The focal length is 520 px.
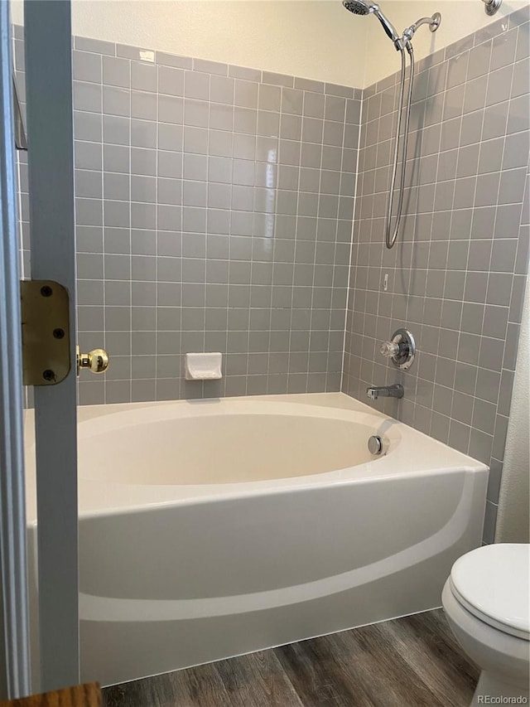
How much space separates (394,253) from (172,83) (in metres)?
1.19

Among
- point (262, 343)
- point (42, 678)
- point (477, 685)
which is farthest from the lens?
point (262, 343)

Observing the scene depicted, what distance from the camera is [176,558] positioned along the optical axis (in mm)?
1453

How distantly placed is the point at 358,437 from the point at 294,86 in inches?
63.4

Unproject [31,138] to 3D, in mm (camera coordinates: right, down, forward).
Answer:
(-232, -213, 514)

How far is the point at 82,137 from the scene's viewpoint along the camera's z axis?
6.84 ft

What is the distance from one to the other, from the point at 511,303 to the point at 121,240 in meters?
1.54

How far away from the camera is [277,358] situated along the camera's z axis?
258 cm

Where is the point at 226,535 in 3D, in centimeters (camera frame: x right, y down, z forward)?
(-11, 52, 150)

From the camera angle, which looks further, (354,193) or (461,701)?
(354,193)

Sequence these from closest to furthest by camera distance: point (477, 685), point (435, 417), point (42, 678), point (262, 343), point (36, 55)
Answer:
point (36, 55) < point (42, 678) < point (477, 685) < point (435, 417) < point (262, 343)

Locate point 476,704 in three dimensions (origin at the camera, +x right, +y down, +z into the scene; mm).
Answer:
(527, 872, 1292)

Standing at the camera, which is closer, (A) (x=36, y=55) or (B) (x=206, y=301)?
(A) (x=36, y=55)

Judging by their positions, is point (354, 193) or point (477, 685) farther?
point (354, 193)

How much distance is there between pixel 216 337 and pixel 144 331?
1.10 ft

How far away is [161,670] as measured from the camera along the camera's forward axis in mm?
1491

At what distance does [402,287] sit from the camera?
7.34 ft

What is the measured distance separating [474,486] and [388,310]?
0.86 m

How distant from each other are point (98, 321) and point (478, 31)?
181cm

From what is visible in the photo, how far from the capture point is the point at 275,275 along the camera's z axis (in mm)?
2496

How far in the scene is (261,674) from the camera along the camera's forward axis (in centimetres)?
151

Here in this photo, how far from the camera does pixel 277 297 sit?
8.27 ft

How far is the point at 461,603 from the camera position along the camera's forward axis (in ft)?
4.00
